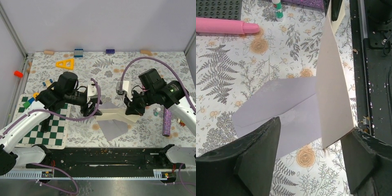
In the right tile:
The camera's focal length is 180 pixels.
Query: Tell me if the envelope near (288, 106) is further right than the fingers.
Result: No.
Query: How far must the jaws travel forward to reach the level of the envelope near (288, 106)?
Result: Approx. 0.162 metres.
